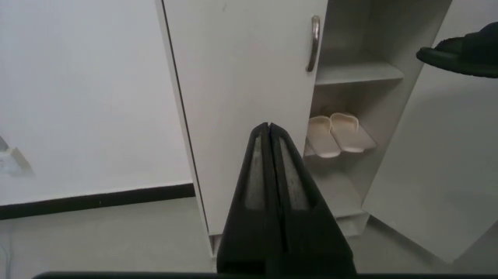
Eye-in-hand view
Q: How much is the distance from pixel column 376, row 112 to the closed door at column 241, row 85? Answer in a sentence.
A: I'd say 45.9 cm.
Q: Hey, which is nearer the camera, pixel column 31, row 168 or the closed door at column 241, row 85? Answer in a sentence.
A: The closed door at column 241, row 85 is nearer the lens.
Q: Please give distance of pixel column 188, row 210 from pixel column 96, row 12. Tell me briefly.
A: roughly 70.0 cm
